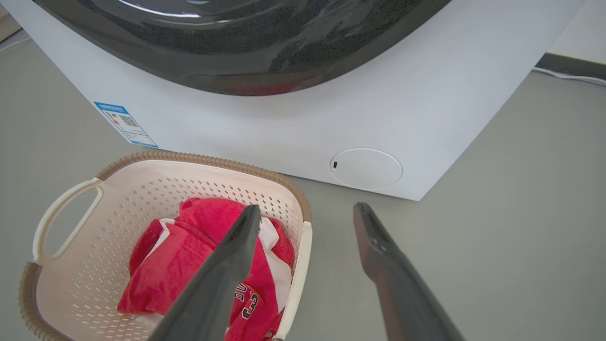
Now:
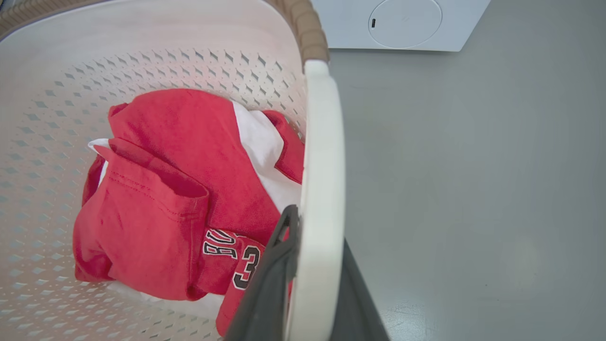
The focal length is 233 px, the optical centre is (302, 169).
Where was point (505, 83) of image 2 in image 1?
[467, 233]
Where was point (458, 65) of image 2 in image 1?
[419, 208]
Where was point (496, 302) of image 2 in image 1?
out of view
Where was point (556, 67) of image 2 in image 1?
[513, 220]
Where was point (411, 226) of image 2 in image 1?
out of view
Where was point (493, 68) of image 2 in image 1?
[453, 215]
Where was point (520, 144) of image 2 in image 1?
[489, 309]
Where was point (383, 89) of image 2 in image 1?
[343, 224]
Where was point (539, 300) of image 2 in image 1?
out of view
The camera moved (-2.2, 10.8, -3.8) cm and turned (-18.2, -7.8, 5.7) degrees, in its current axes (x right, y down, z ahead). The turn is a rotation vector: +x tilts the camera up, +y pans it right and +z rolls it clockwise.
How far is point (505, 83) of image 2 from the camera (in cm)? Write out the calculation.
Match in image 1: (467, 233)
Lens distortion: too large to triangulate
Depth by eye ≈ 38.6 cm
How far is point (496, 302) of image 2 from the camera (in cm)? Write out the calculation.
Match in image 1: out of view, so can't triangulate
Depth by eye ≈ 30.0 cm
